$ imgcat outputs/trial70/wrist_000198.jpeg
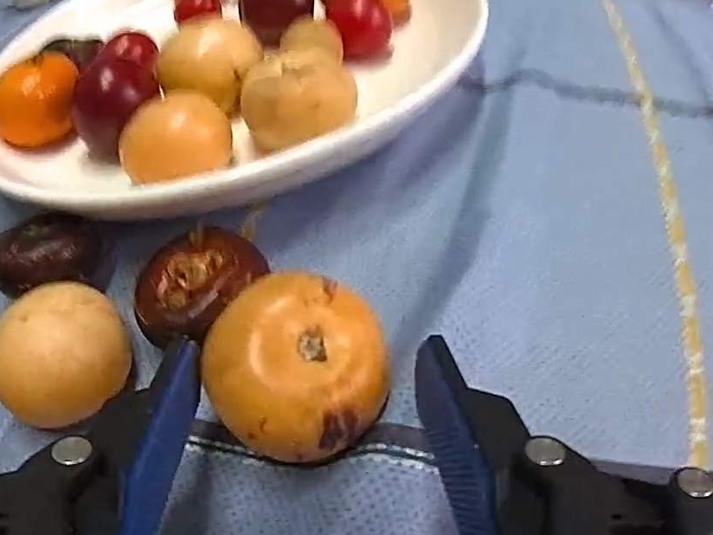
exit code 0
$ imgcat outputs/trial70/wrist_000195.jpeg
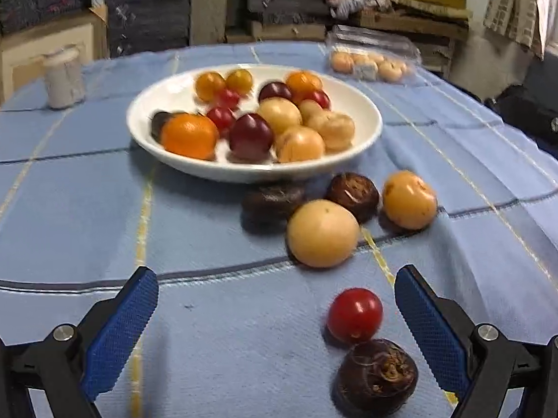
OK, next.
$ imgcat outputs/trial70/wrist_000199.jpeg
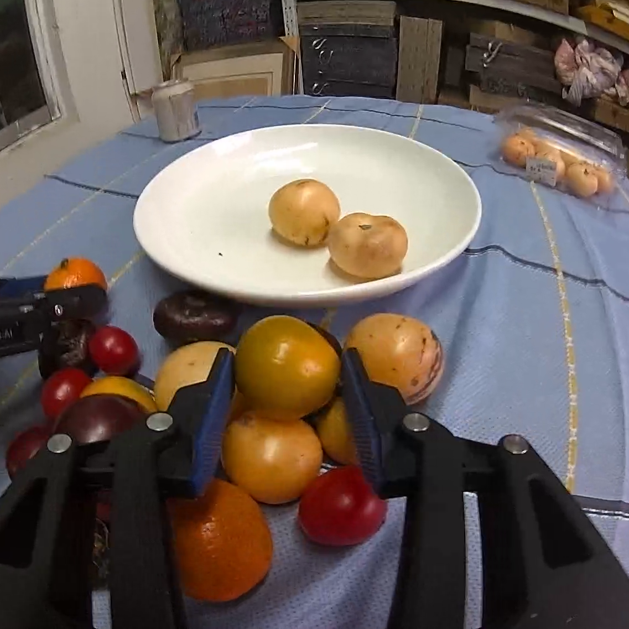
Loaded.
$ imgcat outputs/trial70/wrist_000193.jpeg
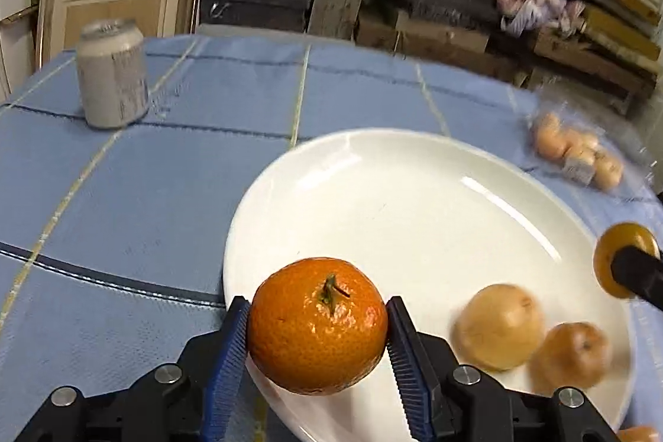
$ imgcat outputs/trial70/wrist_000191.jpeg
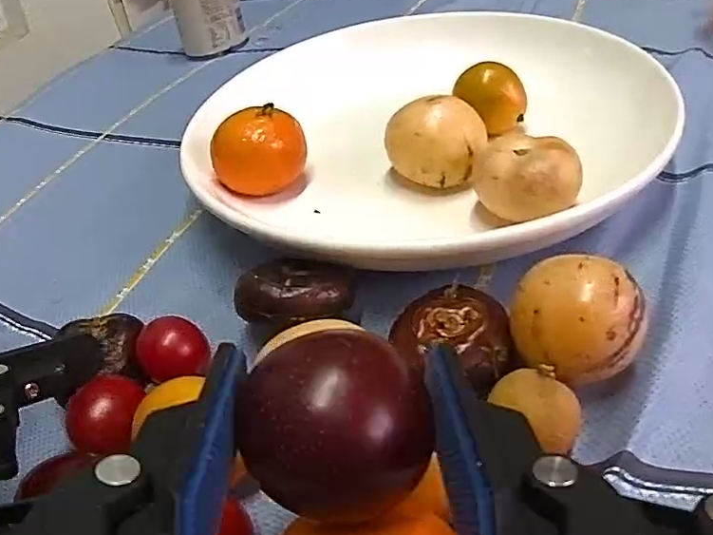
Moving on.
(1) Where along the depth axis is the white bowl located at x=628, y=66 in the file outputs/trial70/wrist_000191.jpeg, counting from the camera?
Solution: around 294 millimeters
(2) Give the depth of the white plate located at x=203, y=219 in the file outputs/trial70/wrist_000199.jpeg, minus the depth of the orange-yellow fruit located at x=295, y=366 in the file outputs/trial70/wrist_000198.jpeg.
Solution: 154 millimeters
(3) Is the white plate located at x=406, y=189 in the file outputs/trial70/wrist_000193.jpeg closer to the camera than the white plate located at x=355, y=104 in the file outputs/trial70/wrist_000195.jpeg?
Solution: yes
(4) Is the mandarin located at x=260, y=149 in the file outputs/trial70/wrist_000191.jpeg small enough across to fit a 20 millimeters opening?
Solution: no
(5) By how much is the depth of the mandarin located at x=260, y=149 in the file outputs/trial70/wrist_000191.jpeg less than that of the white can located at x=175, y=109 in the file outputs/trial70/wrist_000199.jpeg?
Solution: 161 millimeters
